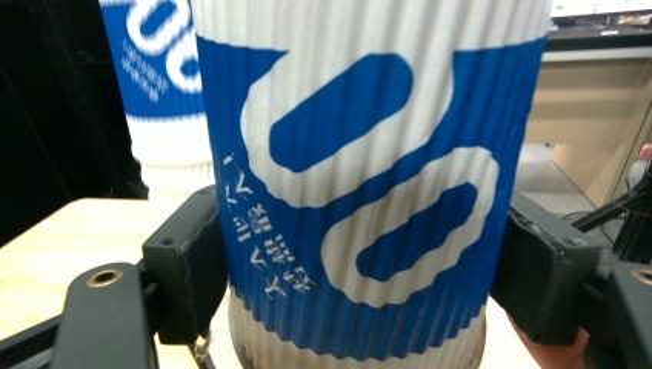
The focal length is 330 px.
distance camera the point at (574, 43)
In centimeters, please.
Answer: 97.0
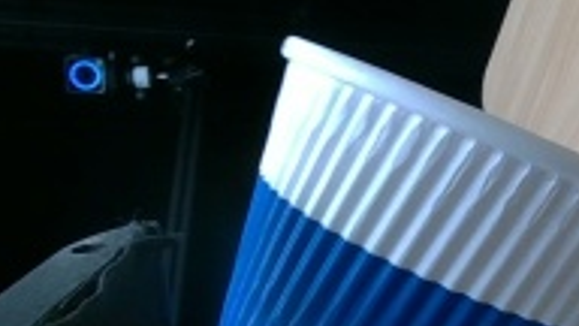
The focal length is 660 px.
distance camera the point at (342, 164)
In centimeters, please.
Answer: 7.7
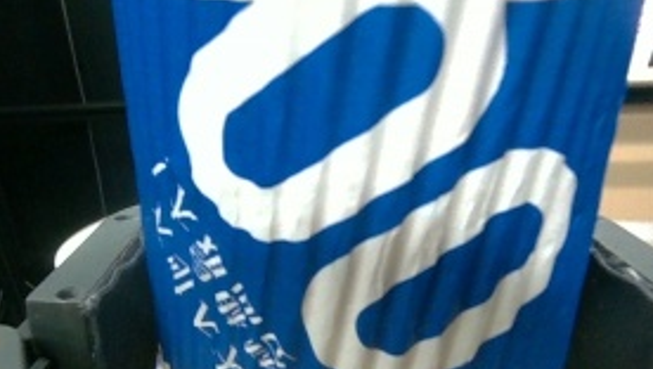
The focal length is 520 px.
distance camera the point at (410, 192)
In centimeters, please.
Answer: 5.1
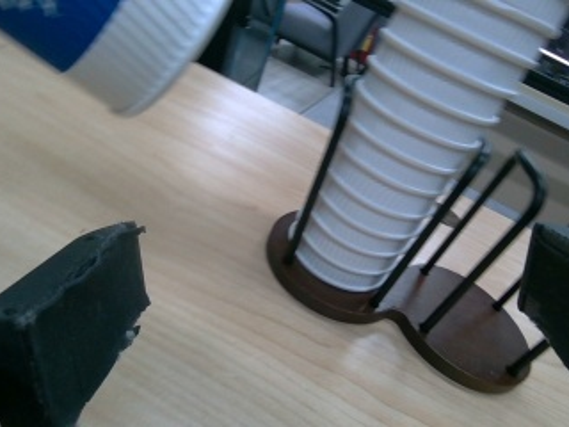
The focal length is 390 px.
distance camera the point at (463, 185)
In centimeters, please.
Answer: 20.7
